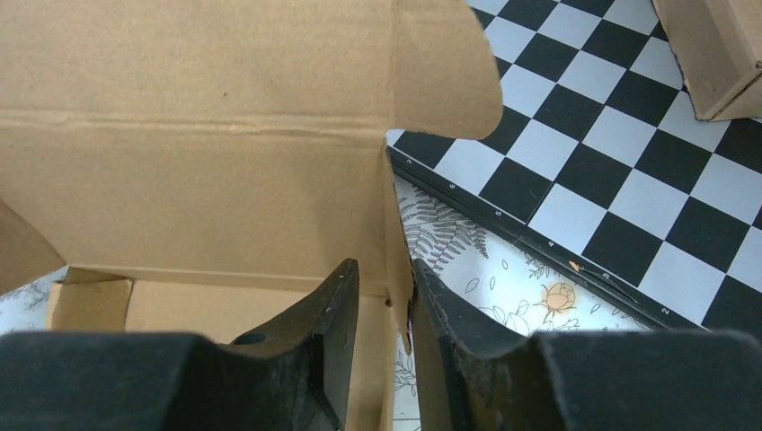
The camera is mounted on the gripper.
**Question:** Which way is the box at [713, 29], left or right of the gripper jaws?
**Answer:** Right, I think.

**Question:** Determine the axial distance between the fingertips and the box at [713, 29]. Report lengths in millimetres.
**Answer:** About 162 mm.

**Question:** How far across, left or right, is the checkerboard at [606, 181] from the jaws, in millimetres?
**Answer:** Approximately 144 mm right.

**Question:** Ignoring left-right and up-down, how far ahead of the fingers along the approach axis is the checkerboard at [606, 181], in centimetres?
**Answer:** 9.7 cm or so.

